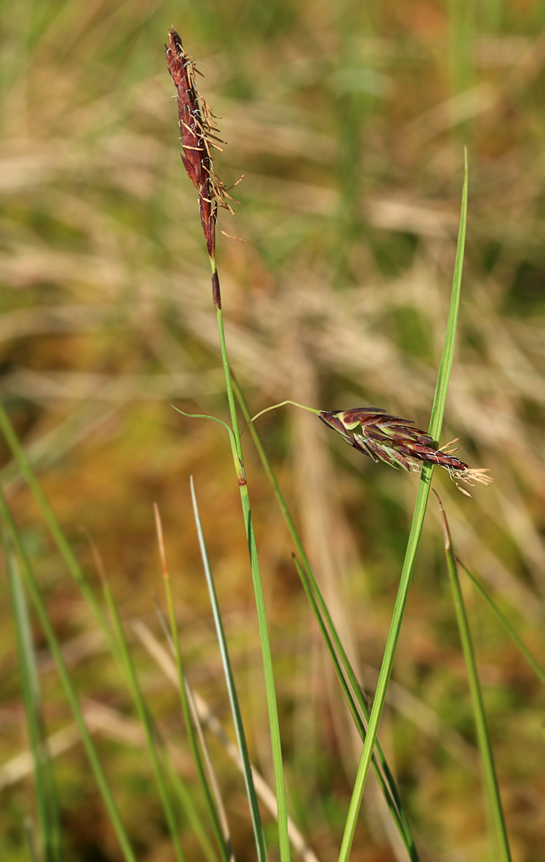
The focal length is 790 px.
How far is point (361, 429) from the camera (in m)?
0.068
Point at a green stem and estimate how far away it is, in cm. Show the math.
Location: (336, 639)
Endpoints: (236, 380), (415, 859)
Size in pixels = sqrt((415 - 236)^2 + (859 - 380)^2) = 511 px
True size ≈ 4.7 cm
Depth = focal length * true size / size in pixels = 790 * 4.7 / 511 = 7.3 cm
